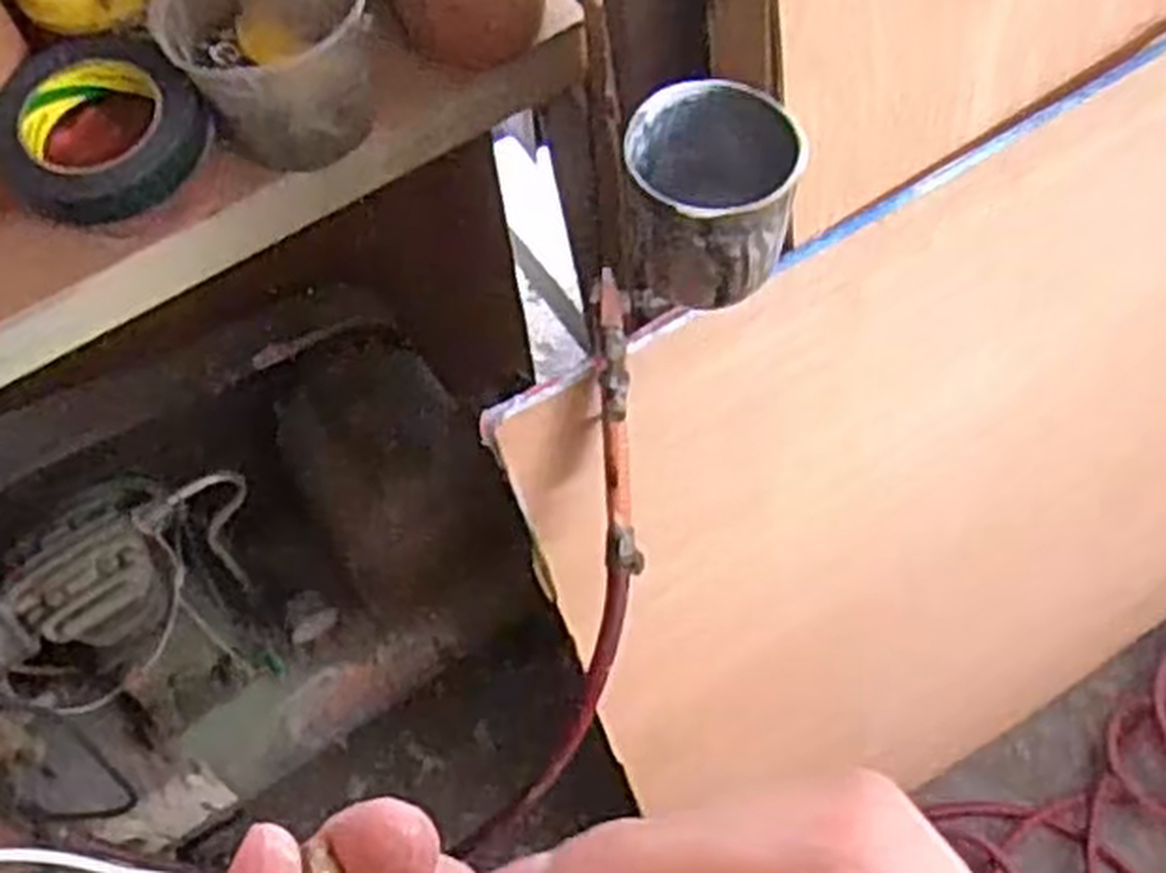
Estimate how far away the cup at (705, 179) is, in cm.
55.6
